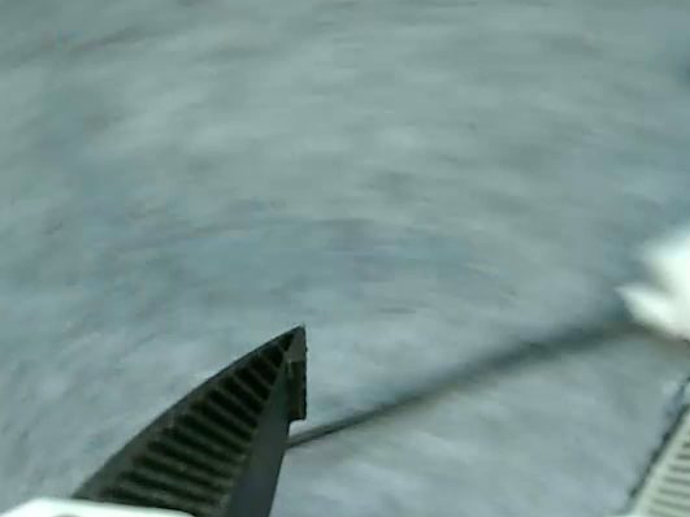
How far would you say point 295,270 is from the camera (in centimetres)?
18.7

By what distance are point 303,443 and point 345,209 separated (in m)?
0.076

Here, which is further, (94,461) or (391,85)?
(94,461)

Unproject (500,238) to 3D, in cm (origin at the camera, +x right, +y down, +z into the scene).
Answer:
(4.6, -0.6, 17.5)

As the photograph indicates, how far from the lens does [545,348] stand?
174 millimetres

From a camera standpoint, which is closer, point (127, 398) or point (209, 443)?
point (209, 443)

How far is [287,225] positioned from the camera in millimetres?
187

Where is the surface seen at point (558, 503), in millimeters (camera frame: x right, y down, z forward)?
(62, 72, 174)

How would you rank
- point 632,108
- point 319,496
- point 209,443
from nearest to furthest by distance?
point 209,443
point 632,108
point 319,496

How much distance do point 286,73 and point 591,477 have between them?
0.152 meters

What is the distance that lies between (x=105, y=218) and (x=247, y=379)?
0.114 metres

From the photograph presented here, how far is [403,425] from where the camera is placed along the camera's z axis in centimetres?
18.2

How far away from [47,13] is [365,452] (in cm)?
18.4

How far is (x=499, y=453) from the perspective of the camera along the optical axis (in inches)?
6.98

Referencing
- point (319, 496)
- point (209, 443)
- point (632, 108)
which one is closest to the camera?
point (209, 443)

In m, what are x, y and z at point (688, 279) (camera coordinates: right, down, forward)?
(0.086, 0.005, 0.150)

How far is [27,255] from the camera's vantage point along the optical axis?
205 mm

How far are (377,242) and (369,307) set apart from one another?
20 millimetres

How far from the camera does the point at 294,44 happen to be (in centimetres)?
18.5

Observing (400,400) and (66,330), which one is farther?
(66,330)

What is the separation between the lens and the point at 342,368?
0.185 meters

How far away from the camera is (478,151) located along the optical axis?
0.175m

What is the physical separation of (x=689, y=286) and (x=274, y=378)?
108mm
